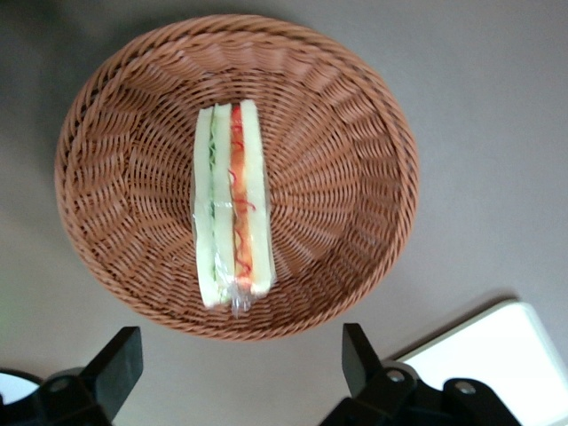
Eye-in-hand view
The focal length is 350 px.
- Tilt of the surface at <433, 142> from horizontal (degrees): 0
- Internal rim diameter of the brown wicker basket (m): 0.27
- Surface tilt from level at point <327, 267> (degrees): 55
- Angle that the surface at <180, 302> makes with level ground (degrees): 61
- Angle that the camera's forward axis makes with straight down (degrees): 29
